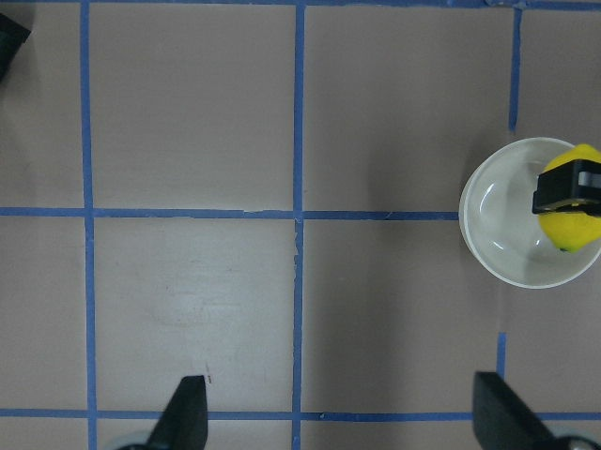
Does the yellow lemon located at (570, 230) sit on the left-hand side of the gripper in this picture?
No.
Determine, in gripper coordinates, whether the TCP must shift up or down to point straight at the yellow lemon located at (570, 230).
Up.
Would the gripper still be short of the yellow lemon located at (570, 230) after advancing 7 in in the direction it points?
Yes.
